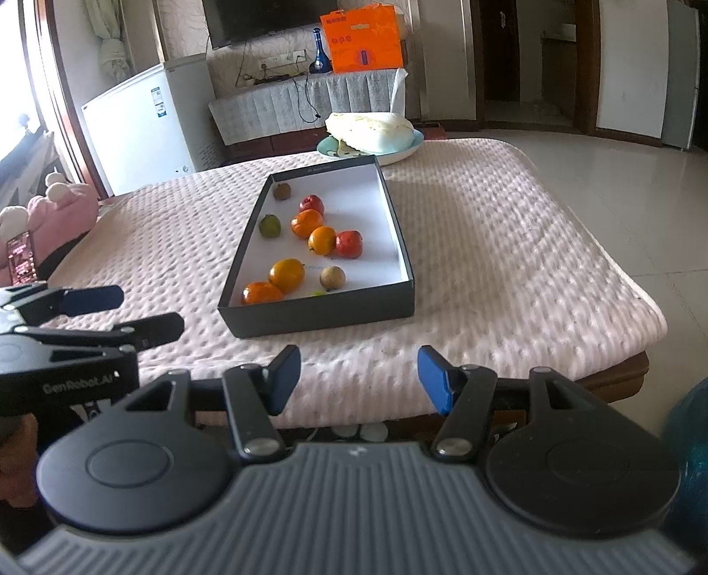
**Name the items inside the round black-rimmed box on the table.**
The black-rimmed box is rectangular rather than round, and it holds several pieces of what look like fruit in red, orange, green and brown.

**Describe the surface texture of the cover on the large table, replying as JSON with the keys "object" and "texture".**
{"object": "table cover", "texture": "quilted"}

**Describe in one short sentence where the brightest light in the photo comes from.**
The brightest light comes from the window area on the left side.

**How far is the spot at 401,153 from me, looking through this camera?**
53.0 cm or so.

